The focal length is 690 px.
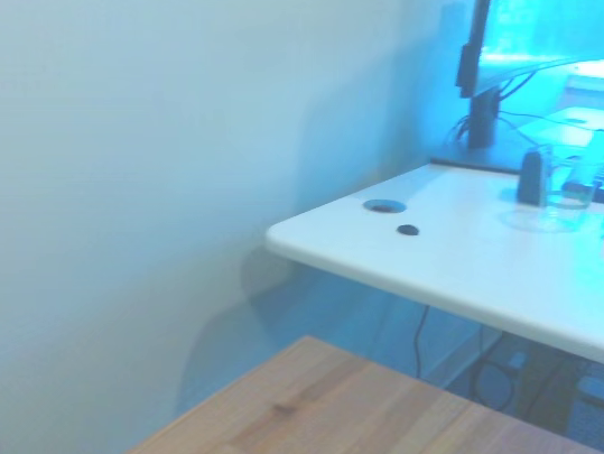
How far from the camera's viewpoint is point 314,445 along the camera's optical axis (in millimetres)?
536

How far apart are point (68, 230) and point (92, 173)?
2.63 inches

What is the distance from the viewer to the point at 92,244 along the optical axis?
2.529 feet

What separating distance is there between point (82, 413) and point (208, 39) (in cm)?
47.4

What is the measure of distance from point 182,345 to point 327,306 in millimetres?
359

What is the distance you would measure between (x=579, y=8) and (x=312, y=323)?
0.719 metres

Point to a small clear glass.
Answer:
(568, 184)

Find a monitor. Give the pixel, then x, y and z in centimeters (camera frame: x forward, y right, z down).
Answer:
[557,3], at (113.0, 41.2, -36.1)

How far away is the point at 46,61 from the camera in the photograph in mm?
665

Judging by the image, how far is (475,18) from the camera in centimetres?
94.8

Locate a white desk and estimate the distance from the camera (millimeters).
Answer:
[465, 261], 847 millimeters

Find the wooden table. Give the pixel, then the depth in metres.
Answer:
(375, 428), 0.559 metres

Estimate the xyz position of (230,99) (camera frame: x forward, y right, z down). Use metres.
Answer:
(0.888, -0.093, -0.166)

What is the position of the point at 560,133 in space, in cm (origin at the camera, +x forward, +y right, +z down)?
(152.8, 56.4, -20.4)

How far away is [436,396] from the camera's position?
60.4 cm

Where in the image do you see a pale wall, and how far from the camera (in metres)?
[130,173], 0.788 metres

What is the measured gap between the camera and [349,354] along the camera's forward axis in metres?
0.661

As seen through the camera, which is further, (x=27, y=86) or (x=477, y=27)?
(x=477, y=27)

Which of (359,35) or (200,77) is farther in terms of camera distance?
(359,35)

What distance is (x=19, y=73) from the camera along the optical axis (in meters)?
0.646

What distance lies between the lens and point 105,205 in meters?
0.771

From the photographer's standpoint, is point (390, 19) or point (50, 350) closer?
point (50, 350)
